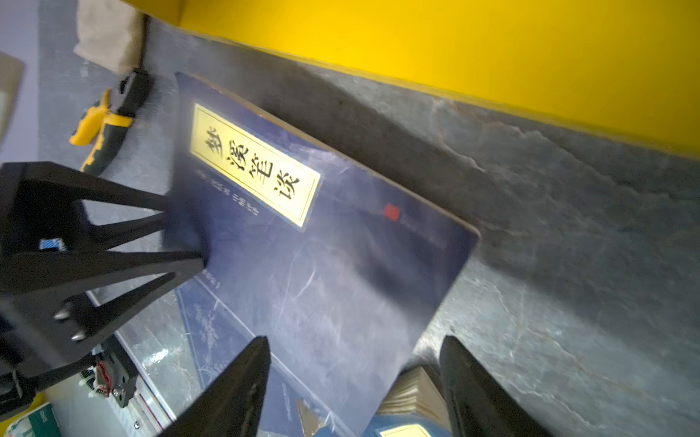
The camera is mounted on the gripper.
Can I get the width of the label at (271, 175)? I'd put it at 1.2 inches.
